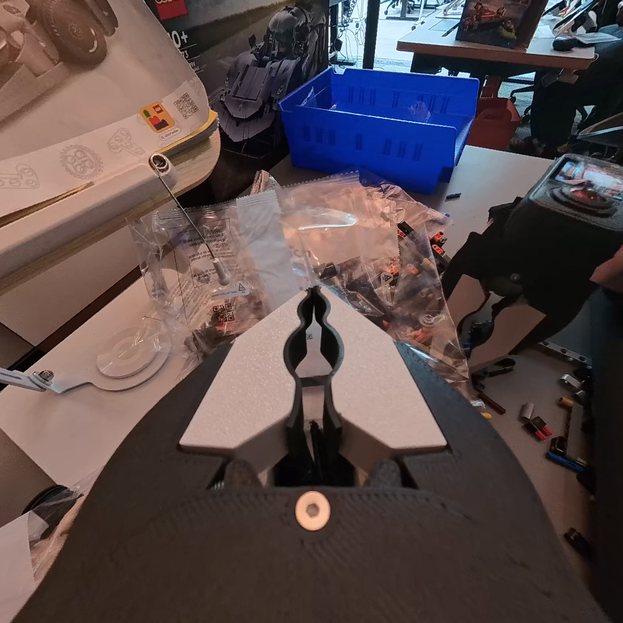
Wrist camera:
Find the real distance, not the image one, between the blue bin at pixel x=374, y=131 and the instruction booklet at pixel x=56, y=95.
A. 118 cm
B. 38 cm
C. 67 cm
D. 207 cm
B.
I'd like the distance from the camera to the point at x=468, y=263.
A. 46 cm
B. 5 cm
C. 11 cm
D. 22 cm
D.
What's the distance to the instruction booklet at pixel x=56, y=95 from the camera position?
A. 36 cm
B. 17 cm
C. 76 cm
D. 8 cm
B.
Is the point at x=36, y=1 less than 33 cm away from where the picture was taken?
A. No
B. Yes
B.
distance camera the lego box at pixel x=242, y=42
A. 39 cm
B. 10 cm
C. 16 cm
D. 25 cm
A.
